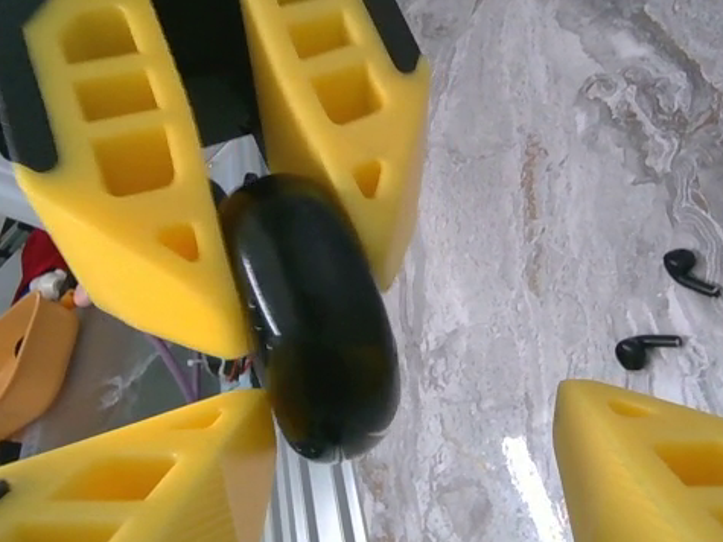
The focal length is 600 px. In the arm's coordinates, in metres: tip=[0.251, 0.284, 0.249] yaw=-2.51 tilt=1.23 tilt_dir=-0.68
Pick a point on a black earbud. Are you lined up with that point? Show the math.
Black earbud: at (681, 261)
Spot straight below the gripper: (414, 410)
Offset right in the picture ≈ 0.013 m
Offset up in the picture ≈ 0.136 m
Picture right, in the arm's axes = (cos(yaw), sin(yaw)) = (cos(-2.51), sin(-2.51)) = (-0.807, -0.590)
Picture up, in the arm's axes = (-sin(yaw), cos(yaw)) = (0.590, -0.807)
Move = offset right × picture right + offset up × picture up = 0.013 × (-0.807, -0.590) + 0.136 × (0.590, -0.807) = (0.070, -0.117) m
New position = tip + move = (0.251, 0.284) + (0.070, -0.117) = (0.321, 0.167) m
Distance to move = √(0.070² + (-0.117)²) = 0.136 m
Lined up (within 0.02 m)? 0.136 ≥ 0.02, so no
